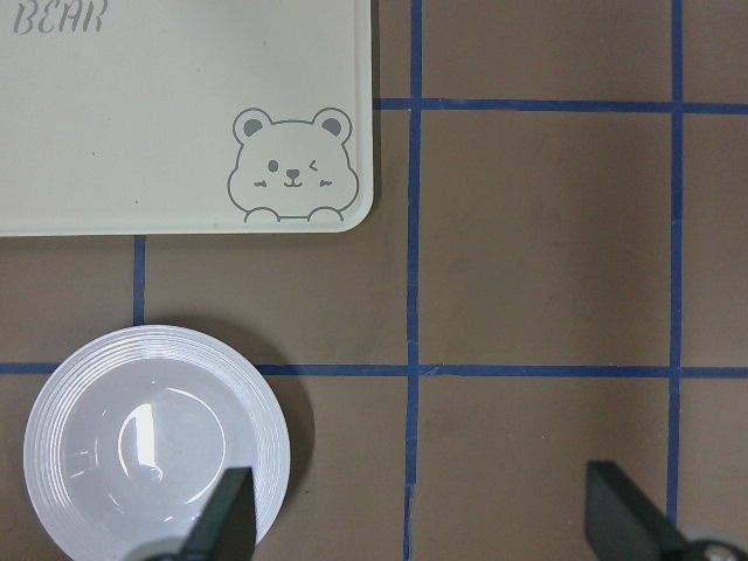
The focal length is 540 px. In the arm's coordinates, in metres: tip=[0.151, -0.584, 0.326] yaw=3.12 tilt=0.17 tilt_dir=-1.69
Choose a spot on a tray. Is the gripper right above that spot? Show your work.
Tray: at (174, 116)
Spot straight below the gripper: (386, 365)
Error right in the image ≈ -0.184 m
Error up in the image ≈ 0.226 m
Image right, in the arm's axes = (cos(yaw), sin(yaw)) = (cos(3.12), sin(3.12)) = (-1.000, 0.022)
Image up, in the arm's axes = (-sin(yaw), cos(yaw)) = (-0.022, -1.000)
Move = error right × image right + error up × image up = -0.184 × (-1.000, 0.022) + 0.226 × (-0.022, -1.000) = (0.179, -0.230) m
New position = tip + move = (0.151, -0.584) + (0.179, -0.230) = (0.330, -0.814) m
Distance to move = √(0.179² + (-0.230)²) = 0.291 m
Lined up (within 0.02 m)? 0.291 ≥ 0.02, so no
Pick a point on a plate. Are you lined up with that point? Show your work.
Plate: at (151, 451)
Spot straight below the gripper: (386, 365)
Error right in the image ≈ -0.212 m
Error up in the image ≈ -0.071 m
Image right, in the arm's axes = (cos(yaw), sin(yaw)) = (cos(3.12), sin(3.12)) = (-1.000, 0.022)
Image up, in the arm's axes = (-sin(yaw), cos(yaw)) = (-0.022, -1.000)
Move = error right × image right + error up × image up = -0.212 × (-1.000, 0.022) + (-0.071) × (-0.022, -1.000) = (0.214, 0.066) m
New position = tip + move = (0.151, -0.584) + (0.214, 0.066) = (0.365, -0.518) m
Distance to move = √(0.214² + 0.066²) = 0.224 m
Lined up (within 0.02 m)? 0.224 ≥ 0.02, so no
